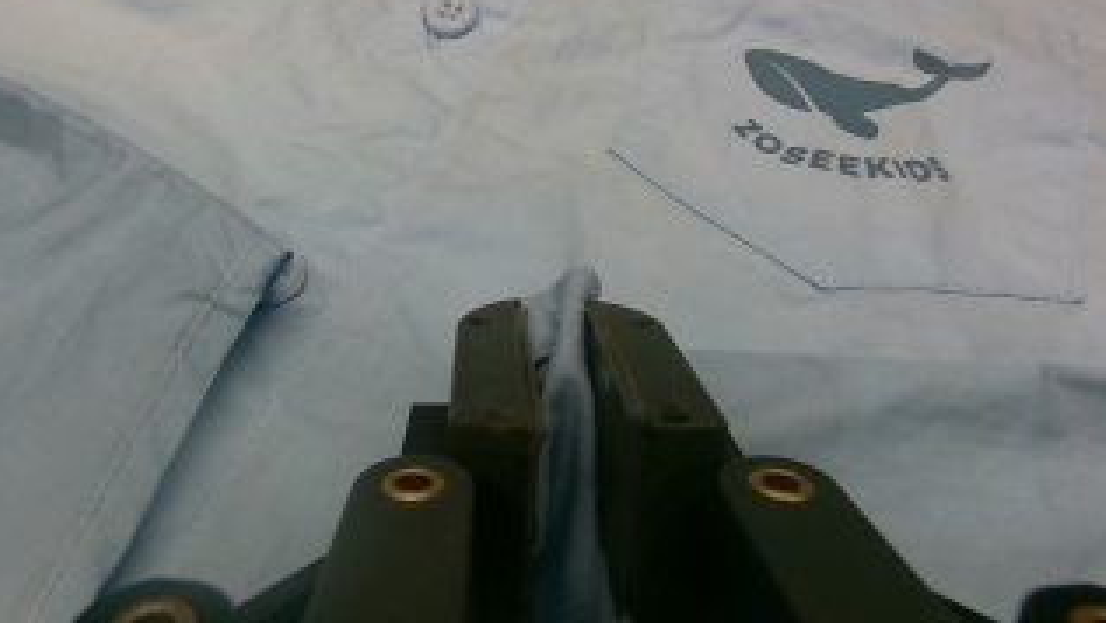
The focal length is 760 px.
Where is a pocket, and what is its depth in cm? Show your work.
Location: (859, 117)
Edges: (650, 69), (1076, 197)
Span in pixels = √((1076 − 650)² + (197 − 69)²) = 445 px
Actual span ≈ 8.4 cm
Depth = focal length × actual span ÷ span in pixels = 760 × 8.4 ÷ 445 = 14.3 cm
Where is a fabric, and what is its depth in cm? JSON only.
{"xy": [5, 285], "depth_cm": 12.6}
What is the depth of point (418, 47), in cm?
16.2
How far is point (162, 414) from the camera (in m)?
0.113
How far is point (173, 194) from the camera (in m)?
0.129
